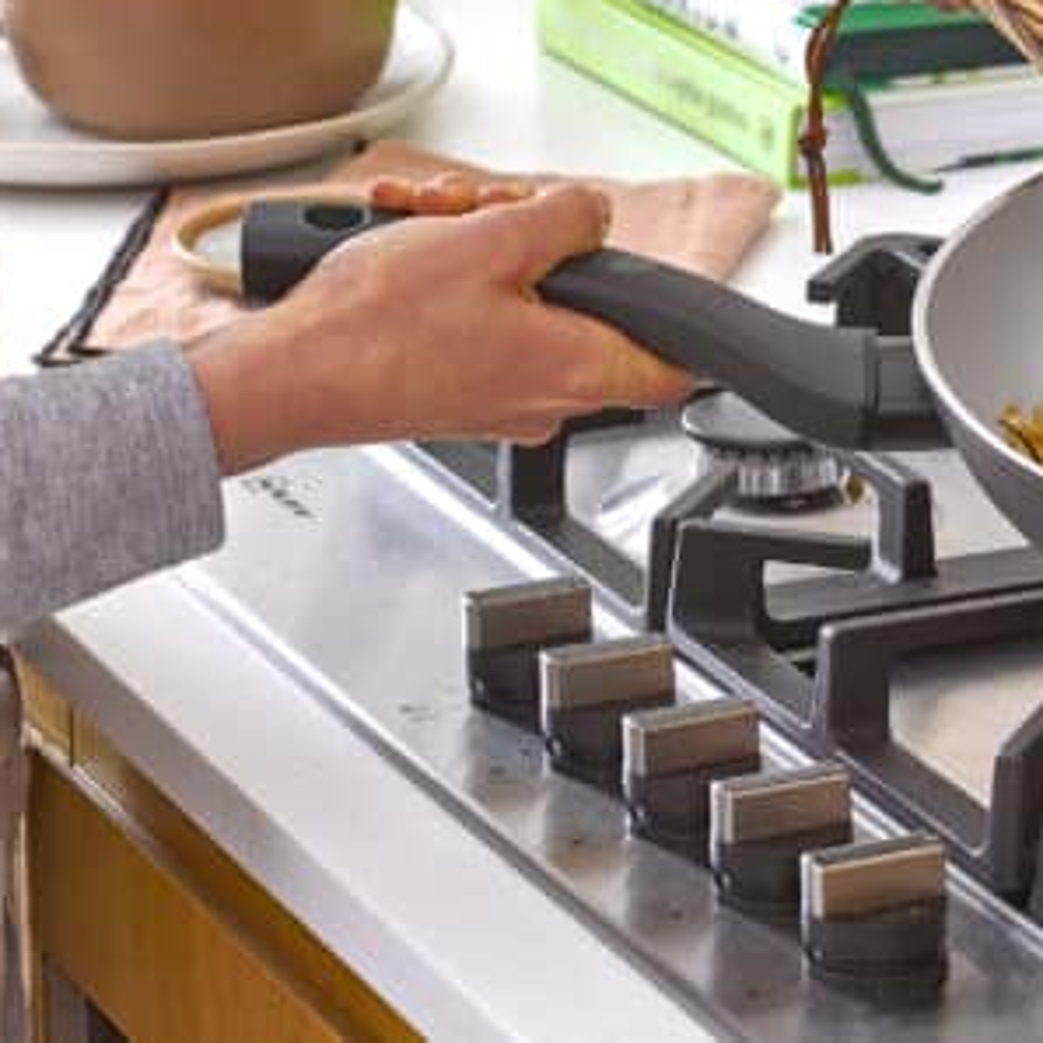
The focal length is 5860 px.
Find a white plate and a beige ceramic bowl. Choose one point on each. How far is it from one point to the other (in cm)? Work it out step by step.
White plate: pixel (183, 159), depth ≈ 221.3 cm
Beige ceramic bowl: pixel (201, 47), depth ≈ 221.0 cm
Difference in the image plane ≈ 4.3 cm
Depth difference = 221.3 − 221.0 = 0.3 cm
Total distance = √(difference in the image plane² + depth difference²) = √(4.3² + 0.3²) = 4.3 cm
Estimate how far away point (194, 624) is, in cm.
185.0
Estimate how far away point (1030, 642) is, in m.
1.836
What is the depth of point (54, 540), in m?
1.634
